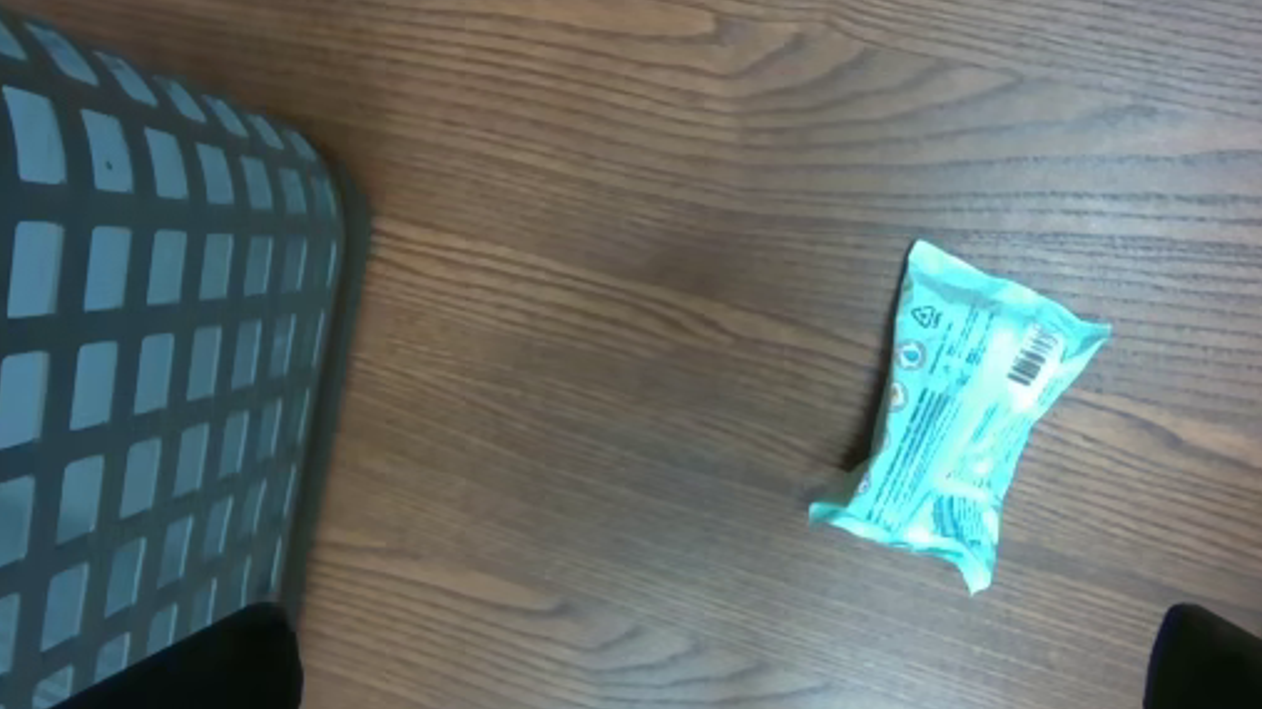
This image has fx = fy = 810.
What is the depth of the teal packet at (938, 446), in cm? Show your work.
Real size ≈ 12.1 cm
Opposite edges: (893, 546), (1013, 283)
Size in the image = √((1013 − 893)² + (546 − 283)²) = 289 px
Depth = focal length × real size / size in the image = 810 × 12.1 / 289 = 33.9 cm
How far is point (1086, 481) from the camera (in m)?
0.349
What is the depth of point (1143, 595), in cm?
35.1
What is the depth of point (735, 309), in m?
0.369
